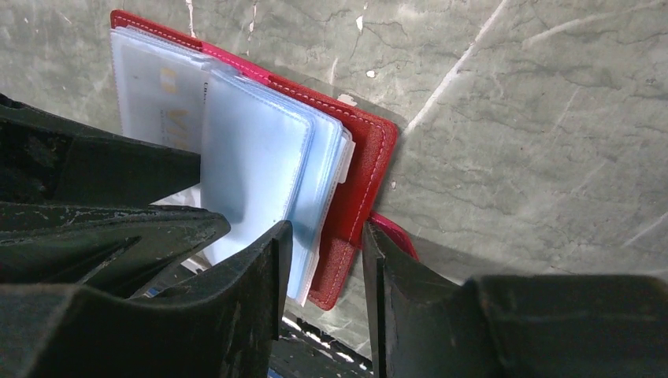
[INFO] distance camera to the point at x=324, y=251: 0.165 meters
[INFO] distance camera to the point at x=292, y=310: 0.205 meters
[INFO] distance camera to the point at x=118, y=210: 0.123 meters
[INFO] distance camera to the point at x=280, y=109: 0.136 meters
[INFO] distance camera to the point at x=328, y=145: 0.131 meters
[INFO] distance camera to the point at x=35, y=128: 0.131 meters
